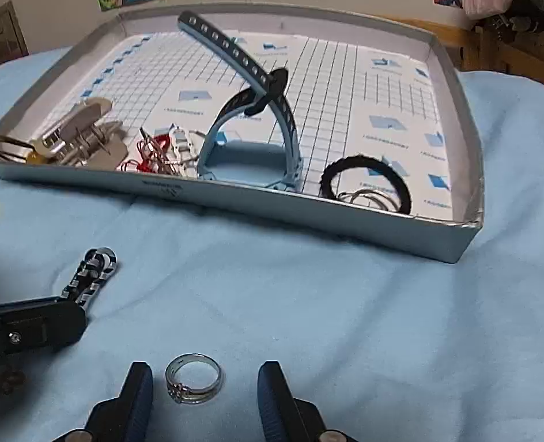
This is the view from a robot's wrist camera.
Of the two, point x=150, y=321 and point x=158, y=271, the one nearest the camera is point x=150, y=321.
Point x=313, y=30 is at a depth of 32.9 centimeters.
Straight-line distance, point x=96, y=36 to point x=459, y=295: 41.2 centimeters.
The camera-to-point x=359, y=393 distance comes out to 10.3 centimeters.
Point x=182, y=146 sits 22.8 centimeters from the camera.
